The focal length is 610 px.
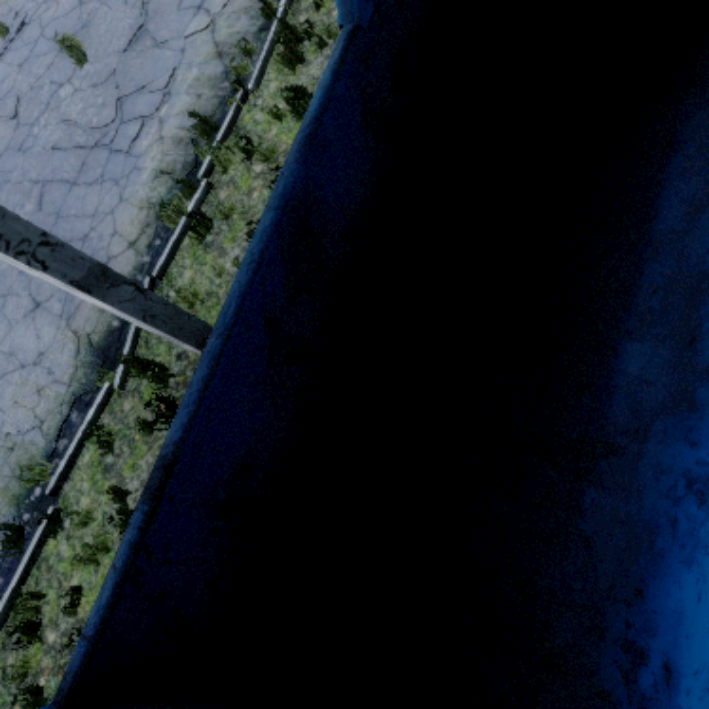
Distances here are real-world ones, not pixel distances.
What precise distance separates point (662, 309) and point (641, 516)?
1187 millimetres

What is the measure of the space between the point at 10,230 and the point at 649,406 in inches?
172

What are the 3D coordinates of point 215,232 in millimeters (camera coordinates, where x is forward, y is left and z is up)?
(7735, 1873, 1658)

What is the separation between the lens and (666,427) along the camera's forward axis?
350cm

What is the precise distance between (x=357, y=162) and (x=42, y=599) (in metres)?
6.21

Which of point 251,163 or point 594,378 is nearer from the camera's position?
point 594,378

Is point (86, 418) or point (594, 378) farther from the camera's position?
point (86, 418)

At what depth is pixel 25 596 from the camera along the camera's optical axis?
276 inches

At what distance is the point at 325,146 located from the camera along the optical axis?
12.8 ft

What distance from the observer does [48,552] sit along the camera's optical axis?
730 cm

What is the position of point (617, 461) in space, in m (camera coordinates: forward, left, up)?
(3.71, -1.44, -0.55)

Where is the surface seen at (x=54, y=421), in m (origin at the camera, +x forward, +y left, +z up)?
(7.80, 3.95, -0.83)

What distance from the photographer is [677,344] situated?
3618 millimetres

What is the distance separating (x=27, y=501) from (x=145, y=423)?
1988 mm

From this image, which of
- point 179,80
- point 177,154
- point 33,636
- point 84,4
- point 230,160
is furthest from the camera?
point 84,4

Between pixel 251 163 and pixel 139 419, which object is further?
pixel 251 163

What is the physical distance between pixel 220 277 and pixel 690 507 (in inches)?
223

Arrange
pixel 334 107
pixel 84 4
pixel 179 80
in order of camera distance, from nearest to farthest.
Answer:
pixel 334 107, pixel 179 80, pixel 84 4

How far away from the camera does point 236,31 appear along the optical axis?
8731 millimetres

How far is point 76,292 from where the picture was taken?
5.19 m

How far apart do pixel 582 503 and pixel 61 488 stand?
6.19m

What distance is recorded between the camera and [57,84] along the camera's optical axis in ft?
33.2

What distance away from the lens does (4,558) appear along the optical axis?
296 inches
